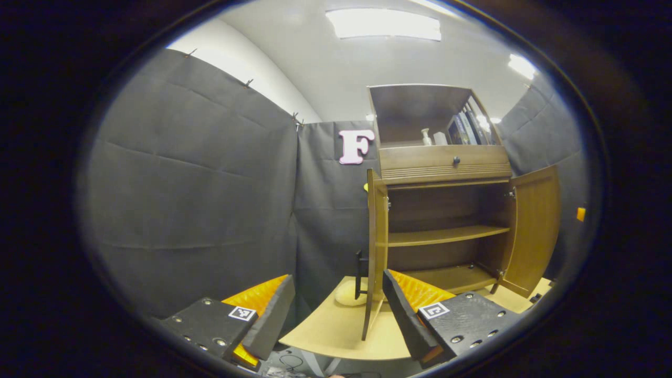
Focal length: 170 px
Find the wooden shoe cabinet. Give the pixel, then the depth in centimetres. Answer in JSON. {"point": [446, 165], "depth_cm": 53.5}
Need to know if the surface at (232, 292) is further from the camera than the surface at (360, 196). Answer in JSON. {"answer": false}
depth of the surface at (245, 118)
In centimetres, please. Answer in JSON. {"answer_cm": 87.8}
